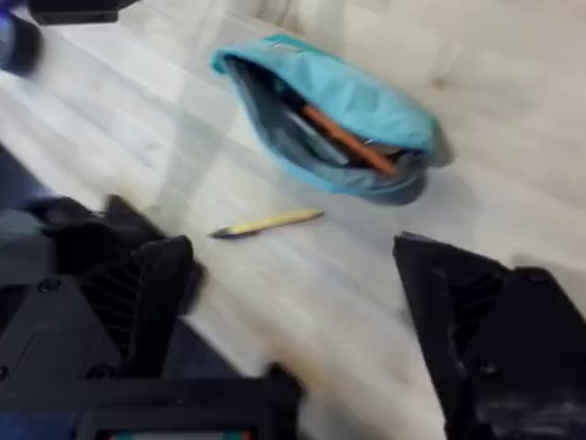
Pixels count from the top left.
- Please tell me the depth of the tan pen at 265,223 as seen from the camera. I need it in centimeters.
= 48.4
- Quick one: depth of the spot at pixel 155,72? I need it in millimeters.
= 599
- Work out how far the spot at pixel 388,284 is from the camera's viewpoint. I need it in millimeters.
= 416
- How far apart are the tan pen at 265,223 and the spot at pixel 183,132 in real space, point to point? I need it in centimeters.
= 17.7
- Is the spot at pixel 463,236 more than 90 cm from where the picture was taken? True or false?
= false
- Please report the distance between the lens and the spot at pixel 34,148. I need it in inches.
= 29.4
